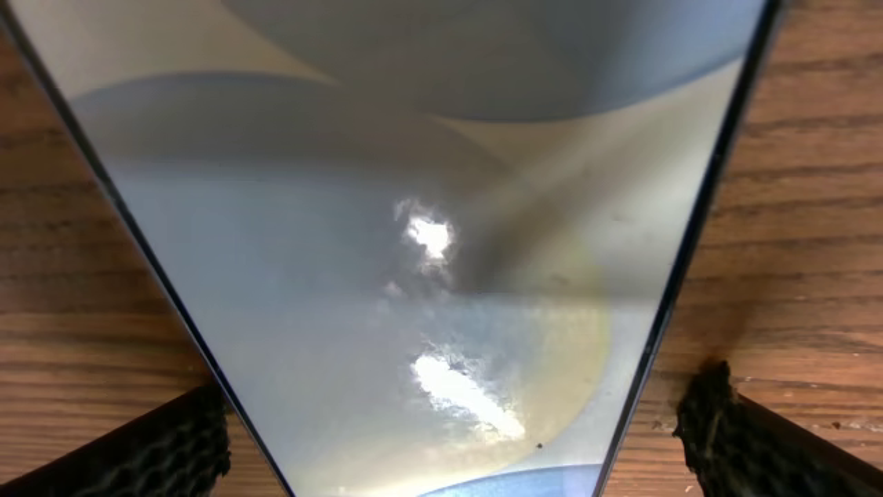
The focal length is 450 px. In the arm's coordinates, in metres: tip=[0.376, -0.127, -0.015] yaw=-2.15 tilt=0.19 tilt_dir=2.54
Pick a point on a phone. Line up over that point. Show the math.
Phone: at (409, 174)
Where the gripper would land: (438, 408)
Error right in the picture ~ -0.004 m
Error up in the picture ~ 0.057 m
Picture right, in the arm's axes = (cos(yaw), sin(yaw)) = (cos(-2.15), sin(-2.15)) = (-0.547, -0.837)
Picture up, in the arm's axes = (-sin(yaw), cos(yaw)) = (0.837, -0.547)
Move = error right * picture right + error up * picture up = -0.004 * (-0.547, -0.837) + 0.057 * (0.837, -0.547) = (0.050, -0.028) m
Goal = tip + move = (0.376, -0.127) + (0.050, -0.028) = (0.426, -0.155) m
Distance to move = sqrt(0.050**2 + (-0.028)**2) = 0.057 m
Lined up already (within 0.02 m)? 0.057 >= 0.02, so no
